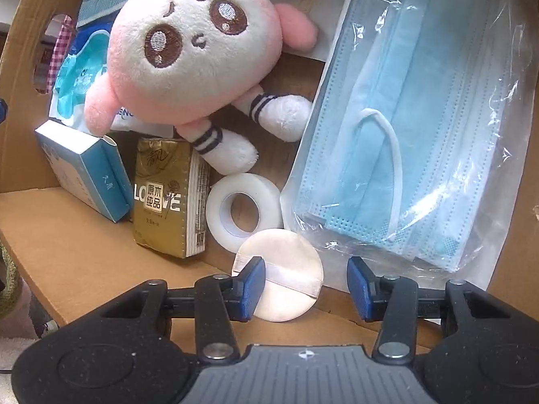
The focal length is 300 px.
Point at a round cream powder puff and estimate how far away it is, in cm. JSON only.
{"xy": [284, 251], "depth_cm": 16.5}
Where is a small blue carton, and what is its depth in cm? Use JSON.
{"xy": [87, 170], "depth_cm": 17.1}
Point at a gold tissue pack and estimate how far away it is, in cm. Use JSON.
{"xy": [165, 194], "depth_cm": 17.3}
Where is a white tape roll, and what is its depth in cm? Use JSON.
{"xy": [244, 205], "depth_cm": 18.2}
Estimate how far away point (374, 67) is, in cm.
13.9
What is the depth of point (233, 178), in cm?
17.6
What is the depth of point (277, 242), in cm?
16.5
